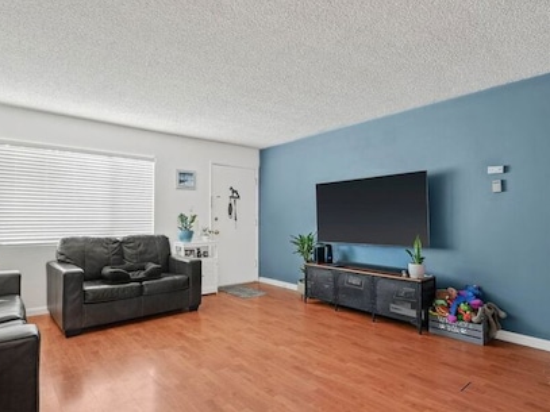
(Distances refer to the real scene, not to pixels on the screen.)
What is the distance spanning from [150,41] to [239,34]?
0.65 meters

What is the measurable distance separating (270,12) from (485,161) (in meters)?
2.67

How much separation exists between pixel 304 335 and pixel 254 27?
267 cm

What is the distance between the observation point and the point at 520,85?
11.3 ft

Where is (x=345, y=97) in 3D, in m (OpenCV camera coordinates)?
(0.71, -1.12, 3.72)

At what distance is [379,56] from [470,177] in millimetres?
1736

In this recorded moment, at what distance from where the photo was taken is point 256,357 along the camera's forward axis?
8.80ft

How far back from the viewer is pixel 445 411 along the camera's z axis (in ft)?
6.66

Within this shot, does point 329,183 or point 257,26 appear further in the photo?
point 329,183

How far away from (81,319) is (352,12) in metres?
3.38

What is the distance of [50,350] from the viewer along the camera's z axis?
264 centimetres

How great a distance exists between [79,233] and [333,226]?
11.0 feet

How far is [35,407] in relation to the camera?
4.20 ft

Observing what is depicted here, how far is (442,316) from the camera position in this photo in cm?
343

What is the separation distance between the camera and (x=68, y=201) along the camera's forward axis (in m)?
4.03

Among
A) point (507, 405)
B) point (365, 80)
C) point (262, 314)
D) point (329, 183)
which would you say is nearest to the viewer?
point (507, 405)

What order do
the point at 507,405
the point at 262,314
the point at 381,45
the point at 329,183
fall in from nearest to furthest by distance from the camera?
the point at 507,405 < the point at 381,45 < the point at 262,314 < the point at 329,183

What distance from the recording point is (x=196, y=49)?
258 cm

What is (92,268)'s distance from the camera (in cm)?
367

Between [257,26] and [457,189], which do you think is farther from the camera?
[457,189]

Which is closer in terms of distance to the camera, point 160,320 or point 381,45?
point 381,45

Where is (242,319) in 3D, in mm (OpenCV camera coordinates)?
(-390, 1307, 3736)

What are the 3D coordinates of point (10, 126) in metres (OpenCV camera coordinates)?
(-3.05, -0.91, 3.63)
